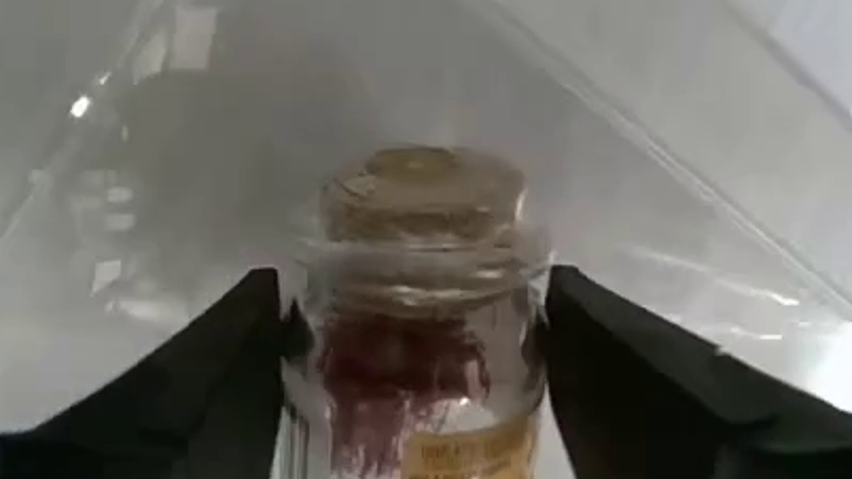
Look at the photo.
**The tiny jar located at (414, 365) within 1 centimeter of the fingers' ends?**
no

